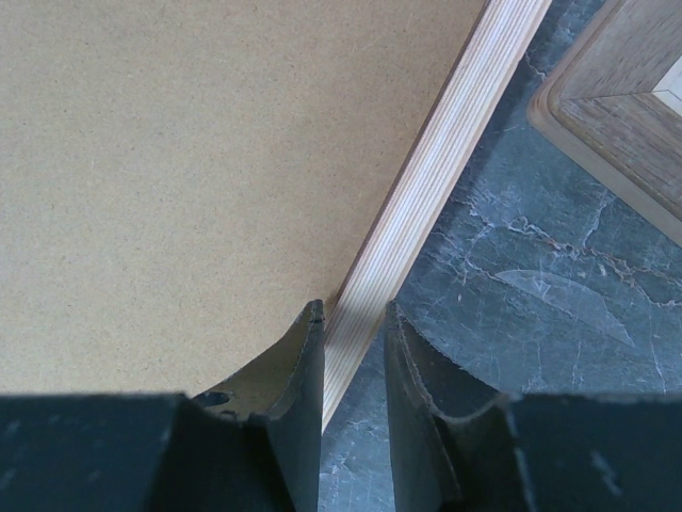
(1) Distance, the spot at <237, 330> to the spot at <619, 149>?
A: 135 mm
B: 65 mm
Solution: A
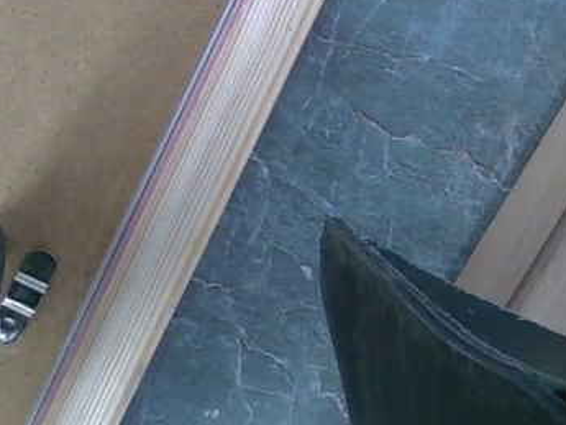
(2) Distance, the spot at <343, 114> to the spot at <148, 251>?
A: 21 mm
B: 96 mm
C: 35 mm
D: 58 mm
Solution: D
